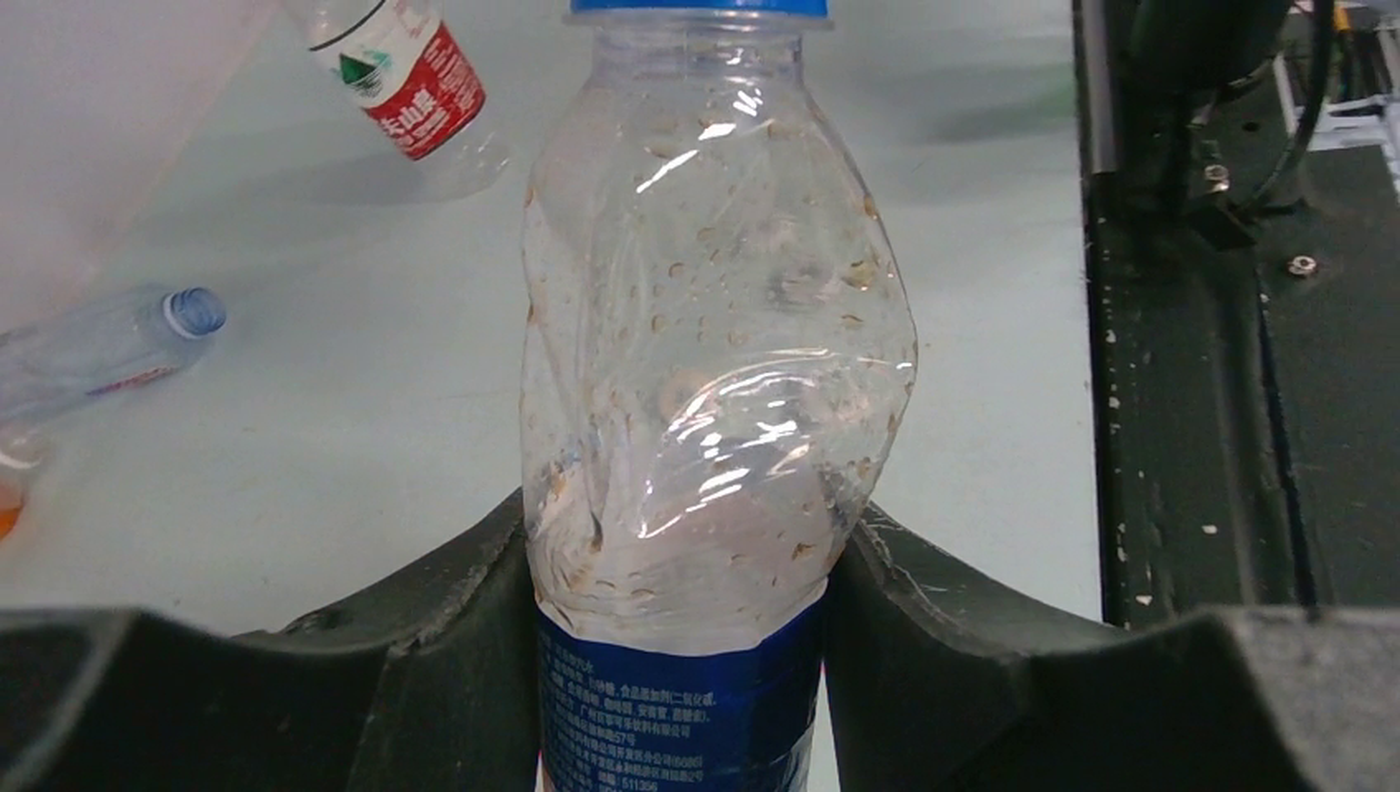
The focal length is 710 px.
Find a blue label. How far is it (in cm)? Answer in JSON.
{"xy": [662, 721], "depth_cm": 9.2}
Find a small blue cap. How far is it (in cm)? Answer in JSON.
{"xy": [197, 314], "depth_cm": 44.9}
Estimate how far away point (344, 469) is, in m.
0.396
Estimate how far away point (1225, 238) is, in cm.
31.8
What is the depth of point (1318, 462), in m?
0.268
